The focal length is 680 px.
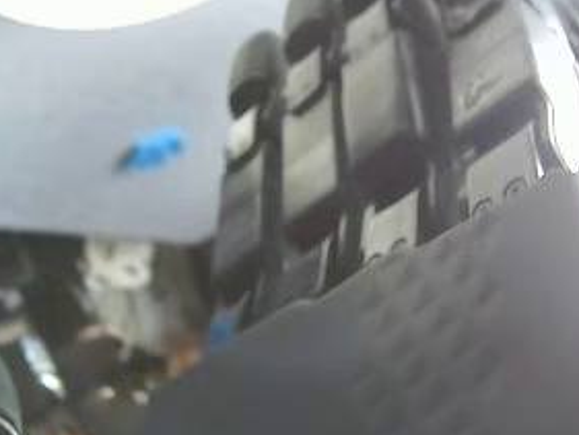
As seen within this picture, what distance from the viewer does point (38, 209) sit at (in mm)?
543

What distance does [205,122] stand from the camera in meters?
0.556

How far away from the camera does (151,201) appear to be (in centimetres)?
67.7

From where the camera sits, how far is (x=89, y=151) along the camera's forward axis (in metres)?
0.486

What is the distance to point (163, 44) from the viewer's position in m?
0.399

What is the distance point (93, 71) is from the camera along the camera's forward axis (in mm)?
385

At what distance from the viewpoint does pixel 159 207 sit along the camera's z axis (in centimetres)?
71.6

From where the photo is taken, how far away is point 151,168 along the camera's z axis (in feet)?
1.938
